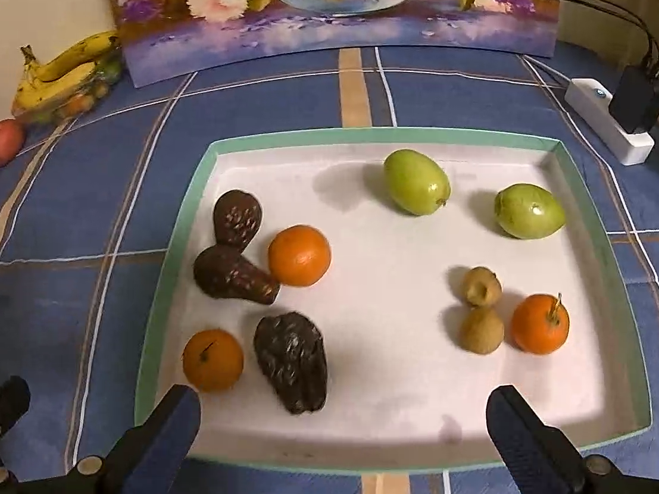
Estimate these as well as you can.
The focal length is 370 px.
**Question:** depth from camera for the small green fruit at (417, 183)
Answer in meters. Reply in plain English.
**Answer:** In camera coordinates, the small green fruit at (417, 183) has a depth of 0.224 m.

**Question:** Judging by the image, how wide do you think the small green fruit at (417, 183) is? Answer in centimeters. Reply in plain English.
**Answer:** The small green fruit at (417, 183) has a width of 4.9 cm.

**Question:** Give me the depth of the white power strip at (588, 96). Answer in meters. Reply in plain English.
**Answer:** The range from the camera to the white power strip at (588, 96) is 0.284 m.

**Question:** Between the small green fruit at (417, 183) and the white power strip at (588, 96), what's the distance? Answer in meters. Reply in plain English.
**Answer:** In the real scene, the small green fruit at (417, 183) and the white power strip at (588, 96) are separated by 0.262 m, point to point.

